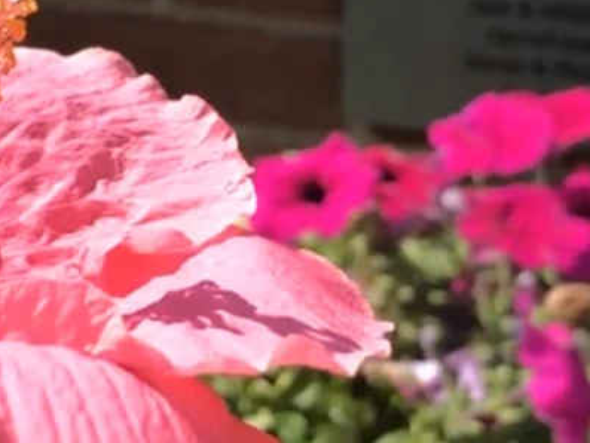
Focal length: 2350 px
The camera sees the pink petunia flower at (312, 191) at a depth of 100.8 centimeters.
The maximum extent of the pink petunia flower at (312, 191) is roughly 5.5 centimeters.
